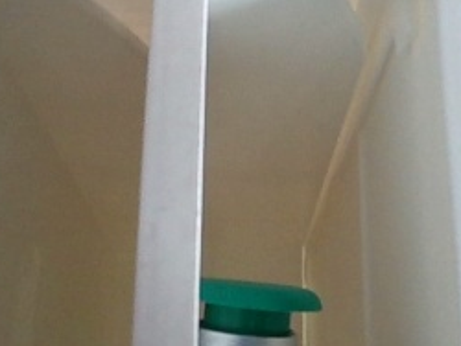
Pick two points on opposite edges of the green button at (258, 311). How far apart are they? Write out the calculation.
Real size ≈ 1.4 cm
Edges: (257, 334), (261, 285)
Size in the image = √((261 − 257)² + (334 − 285)²) = 49 px
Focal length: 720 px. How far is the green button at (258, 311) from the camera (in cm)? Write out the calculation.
Depth = focal length × real size ÷ size in the image = 720 × 1.4 ÷ 49 = 20.6 cm
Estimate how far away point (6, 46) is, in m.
0.22
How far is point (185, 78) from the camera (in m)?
0.15
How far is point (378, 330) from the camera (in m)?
0.22
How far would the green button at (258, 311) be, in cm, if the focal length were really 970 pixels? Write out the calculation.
Depth = focal length × real size ÷ size in the image = 970 × 1.4 ÷ 49 = 27.7 cm
